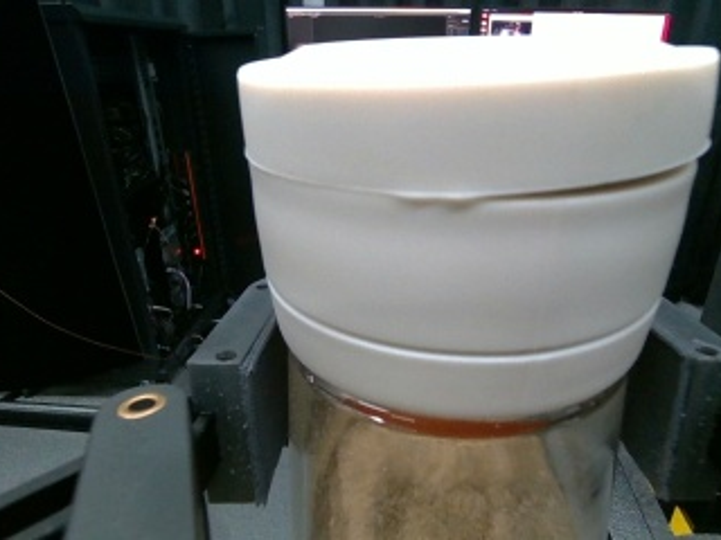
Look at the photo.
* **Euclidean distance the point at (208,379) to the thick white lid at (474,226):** 1.8 inches
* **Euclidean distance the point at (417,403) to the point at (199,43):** 75.0 inches
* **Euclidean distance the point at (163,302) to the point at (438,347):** 74.6 inches
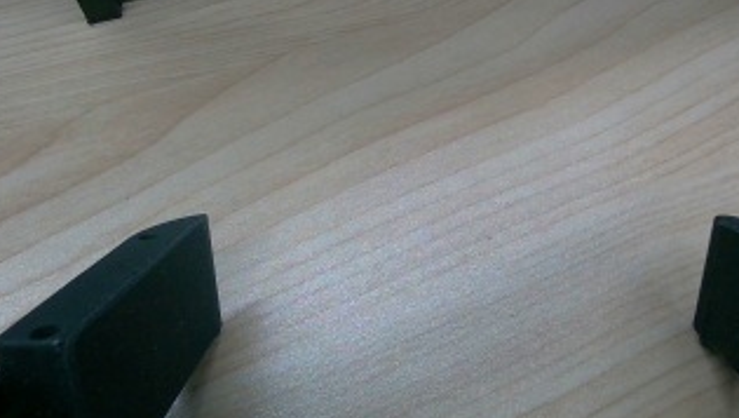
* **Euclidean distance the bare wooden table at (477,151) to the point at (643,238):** 2.2 inches
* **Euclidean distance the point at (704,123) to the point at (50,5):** 9.9 inches
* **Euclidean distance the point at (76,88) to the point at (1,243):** 2.4 inches
